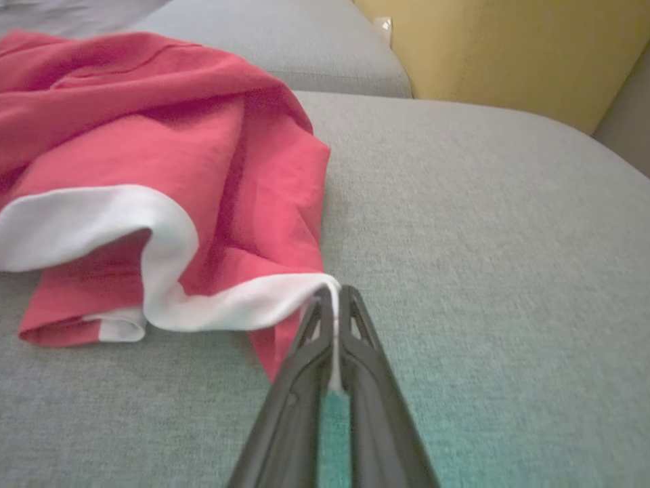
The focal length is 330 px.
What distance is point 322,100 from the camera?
1.112 feet

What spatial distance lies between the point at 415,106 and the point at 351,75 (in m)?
0.26

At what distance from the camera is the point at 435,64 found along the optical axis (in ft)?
1.88

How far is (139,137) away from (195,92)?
0.04 meters

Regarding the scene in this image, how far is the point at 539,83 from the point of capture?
0.52 m

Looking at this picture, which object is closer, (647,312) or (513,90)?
(647,312)

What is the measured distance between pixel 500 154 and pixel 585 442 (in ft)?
0.75

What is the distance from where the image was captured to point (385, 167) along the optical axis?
24.2 centimetres

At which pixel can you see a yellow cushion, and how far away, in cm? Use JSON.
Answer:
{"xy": [507, 47], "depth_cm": 49.2}

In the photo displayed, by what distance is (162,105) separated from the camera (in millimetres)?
153

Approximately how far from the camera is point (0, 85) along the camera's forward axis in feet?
0.51

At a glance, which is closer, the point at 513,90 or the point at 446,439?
the point at 446,439

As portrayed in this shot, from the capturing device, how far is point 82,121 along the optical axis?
14.1 cm

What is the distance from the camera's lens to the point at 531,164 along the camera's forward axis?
277 millimetres

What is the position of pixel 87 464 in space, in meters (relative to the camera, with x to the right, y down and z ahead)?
(-0.078, 0.072, 0.103)

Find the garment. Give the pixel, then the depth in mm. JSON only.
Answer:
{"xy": [122, 176], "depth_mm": 116}

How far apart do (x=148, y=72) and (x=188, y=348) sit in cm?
13.3

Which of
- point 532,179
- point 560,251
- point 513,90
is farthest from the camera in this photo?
point 513,90

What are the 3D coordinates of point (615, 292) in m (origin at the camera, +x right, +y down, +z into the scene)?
(0.160, 0.026, 0.175)
